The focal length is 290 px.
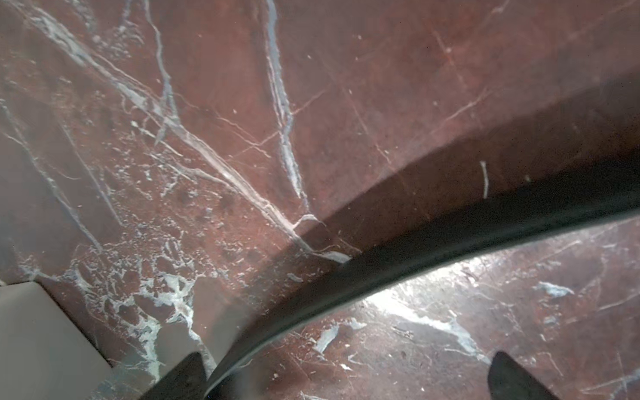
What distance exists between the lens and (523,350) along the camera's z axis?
0.480 ft

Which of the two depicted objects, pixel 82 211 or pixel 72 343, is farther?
pixel 72 343

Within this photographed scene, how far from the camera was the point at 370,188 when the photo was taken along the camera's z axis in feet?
0.447

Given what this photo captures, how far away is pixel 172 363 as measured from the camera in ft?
0.921

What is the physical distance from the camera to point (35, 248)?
0.870 feet

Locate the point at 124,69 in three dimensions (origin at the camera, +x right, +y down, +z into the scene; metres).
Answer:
(-0.096, -0.060, 0.154)

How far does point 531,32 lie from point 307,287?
154 millimetres

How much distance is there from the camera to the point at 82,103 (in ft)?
0.569

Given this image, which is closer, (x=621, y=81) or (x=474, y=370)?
(x=621, y=81)

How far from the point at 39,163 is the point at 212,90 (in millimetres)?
155

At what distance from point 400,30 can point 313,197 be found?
79 millimetres

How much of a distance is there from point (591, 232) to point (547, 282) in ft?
0.094

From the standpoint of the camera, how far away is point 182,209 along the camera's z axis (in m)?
0.185

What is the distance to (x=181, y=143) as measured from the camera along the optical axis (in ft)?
0.534

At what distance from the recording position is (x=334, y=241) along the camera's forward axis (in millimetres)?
157

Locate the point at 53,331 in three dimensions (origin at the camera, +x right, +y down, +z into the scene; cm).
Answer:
(-24.6, 11.4, 29.2)

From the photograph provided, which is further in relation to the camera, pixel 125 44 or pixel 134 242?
pixel 134 242

